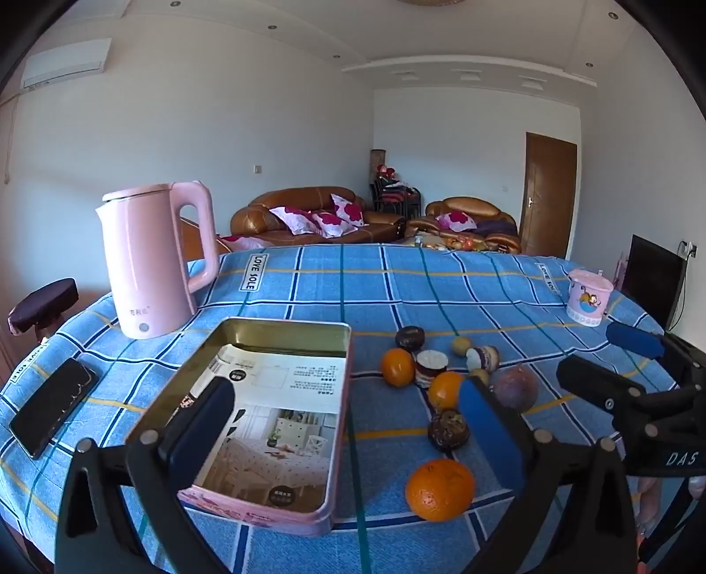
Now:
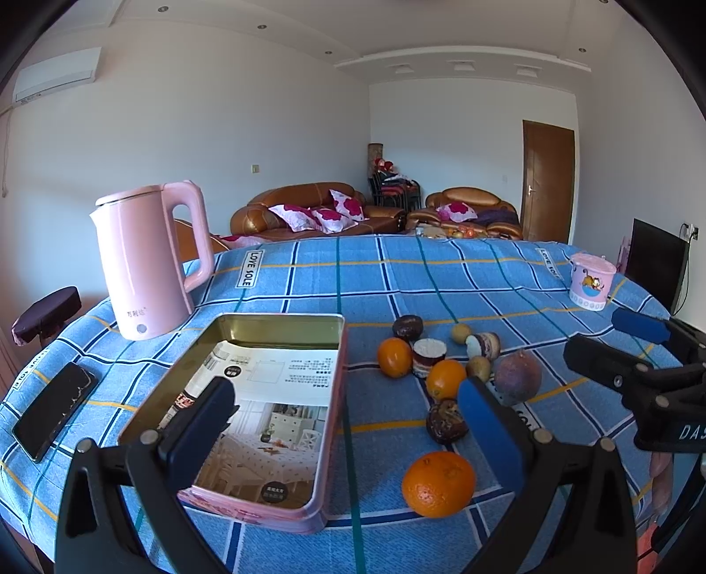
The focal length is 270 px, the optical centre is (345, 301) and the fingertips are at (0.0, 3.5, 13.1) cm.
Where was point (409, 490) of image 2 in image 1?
[413, 495]
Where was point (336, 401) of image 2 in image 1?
[344, 409]
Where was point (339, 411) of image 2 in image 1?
[345, 418]
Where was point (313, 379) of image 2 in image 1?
[318, 386]
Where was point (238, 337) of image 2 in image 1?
[243, 341]
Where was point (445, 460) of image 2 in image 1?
[447, 467]
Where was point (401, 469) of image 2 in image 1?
[404, 475]
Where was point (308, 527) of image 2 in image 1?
[316, 530]
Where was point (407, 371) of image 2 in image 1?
[410, 381]
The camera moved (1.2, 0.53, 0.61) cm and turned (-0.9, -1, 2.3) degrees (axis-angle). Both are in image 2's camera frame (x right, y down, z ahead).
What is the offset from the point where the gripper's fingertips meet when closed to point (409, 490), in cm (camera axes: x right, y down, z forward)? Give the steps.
In image 1: (413, 495)
Lens distortion: too large to triangulate
Depth by eye ≈ 12.9 cm
Right of the camera ≈ 3.8 cm
Down from the camera ≈ 11.3 cm
From the fingertips = (right, down, depth) - fingertips = (3.8, 11.3, 12.9) - (0.0, 3.5, 13.1) = (3.8, 7.8, -0.2) cm
Would the fingertips close on that exact spot? no
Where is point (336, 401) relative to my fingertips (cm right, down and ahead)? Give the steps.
In image 1: (344, 409)
Lens distortion: too large to triangulate
Depth by eye ≈ 18.2 cm
Right of the camera ≈ -0.6 cm
Down from the camera ≈ 7.0 cm
From the fingertips = (right, down, depth) - fingertips = (-0.6, 7.0, 18.2) - (0.0, 3.5, 13.1) = (-0.6, 3.5, 5.1) cm
Would the fingertips close on that exact spot? no
